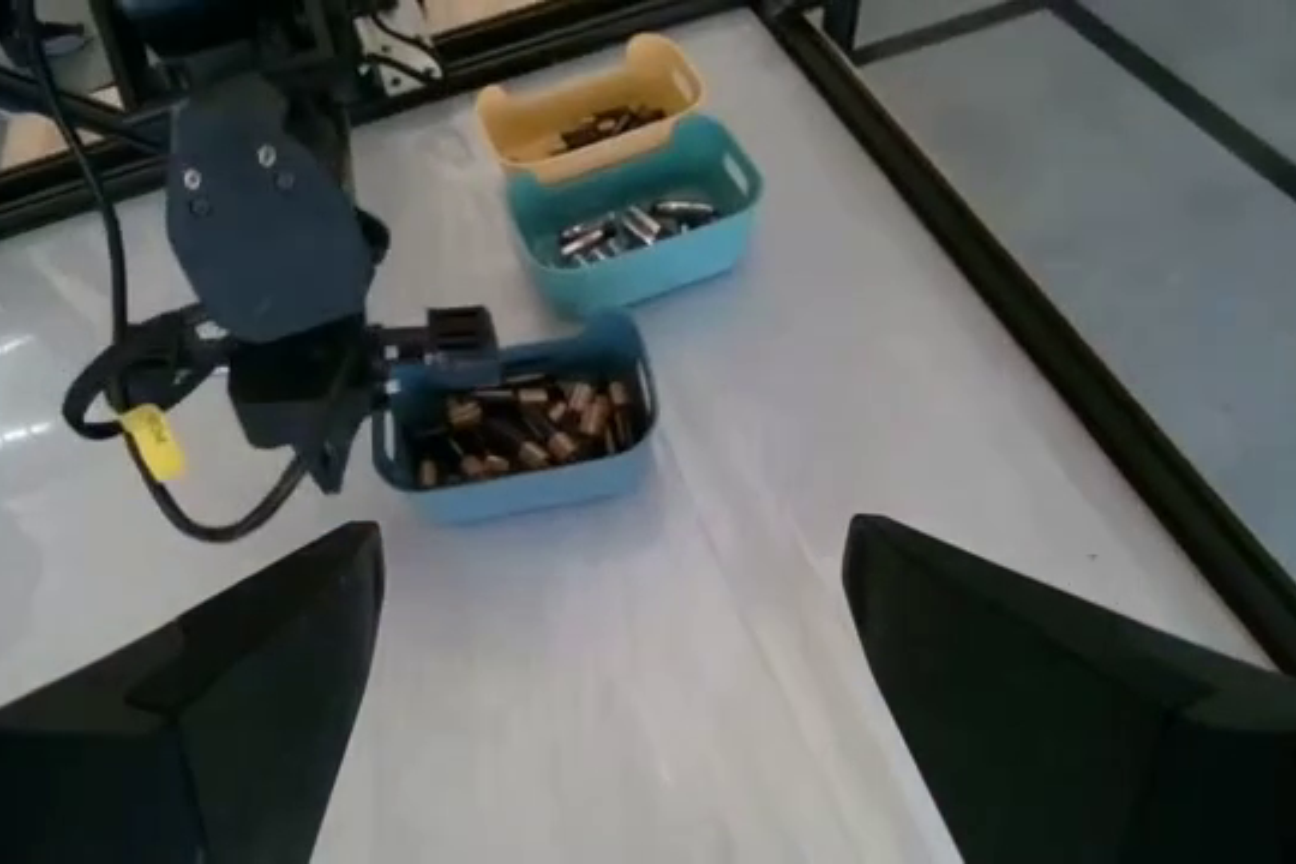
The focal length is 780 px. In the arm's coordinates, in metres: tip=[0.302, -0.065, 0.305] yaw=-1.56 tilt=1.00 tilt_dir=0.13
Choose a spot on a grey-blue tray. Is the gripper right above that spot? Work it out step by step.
Grey-blue tray: pixel (522, 481)
Going straight down, the gripper lands: below the image
Gap right in the image ≈ -0.062 m
Gap up in the image ≈ 0.172 m
Image right, in the arm's axes = (cos(yaw), sin(yaw)) = (cos(-1.56), sin(-1.56)) = (0.011, -1.000)
Image up, in the arm's axes = (-sin(yaw), cos(yaw)) = (1.000, 0.011)
Move = gap right × image right + gap up × image up = -0.062 × (0.011, -1.000) + 0.172 × (1.000, 0.011) = (0.171, 0.064) m
New position = tip + move = (0.302, -0.065) + (0.171, 0.064) = (0.473, -0.001) m
Length of the move = √(0.171² + 0.064²) = 0.183 m
Lined up (within 0.02 m)? 0.183 ≥ 0.02, so no
